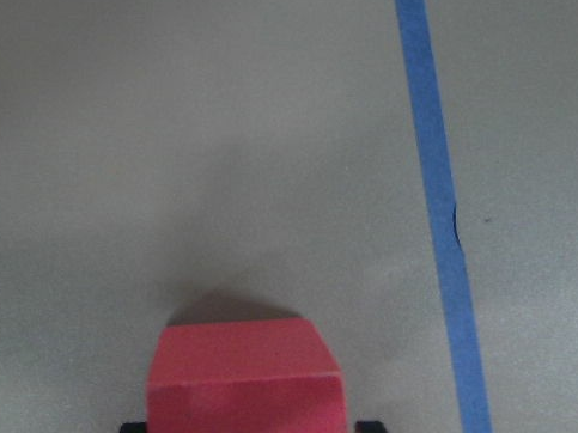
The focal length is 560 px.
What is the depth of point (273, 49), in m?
0.194
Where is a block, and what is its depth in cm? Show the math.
Location: (239, 376)
Edge pixels: (150, 375), (340, 375)
Span in the image = 340 − 150 = 190 px
Physical span ≈ 4.7 cm
Distance from the camera = focal length × physical span ÷ span in the image = 560 × 4.7 ÷ 190 = 13.9 cm
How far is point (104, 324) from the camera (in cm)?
19.2
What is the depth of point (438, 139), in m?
0.192
